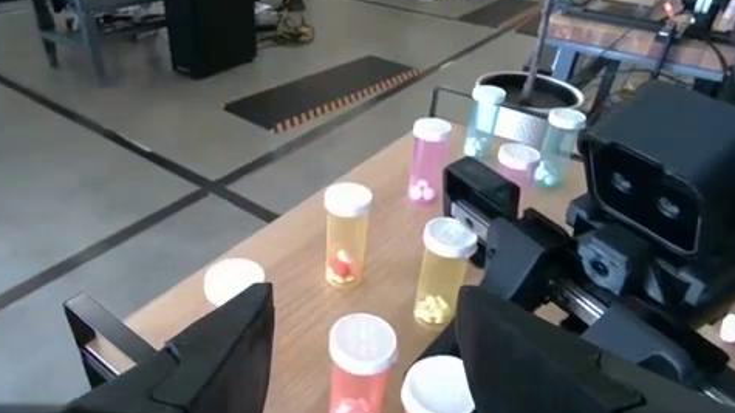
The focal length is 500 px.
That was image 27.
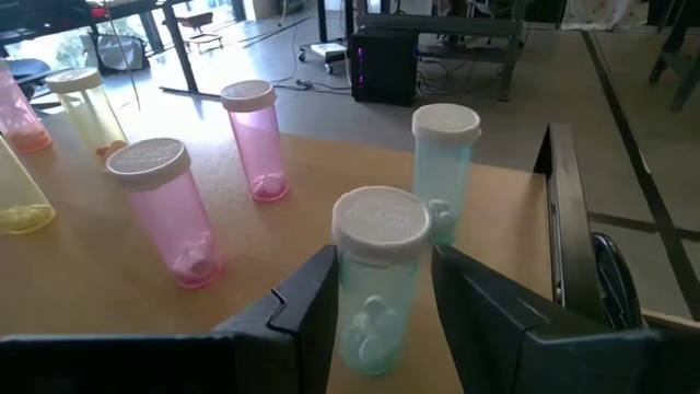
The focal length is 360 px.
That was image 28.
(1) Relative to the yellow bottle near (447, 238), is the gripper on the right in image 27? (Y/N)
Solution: N
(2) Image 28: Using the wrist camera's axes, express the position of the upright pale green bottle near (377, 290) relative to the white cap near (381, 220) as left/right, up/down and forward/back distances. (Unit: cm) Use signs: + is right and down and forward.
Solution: [-0.1, 2.0, 0.5]
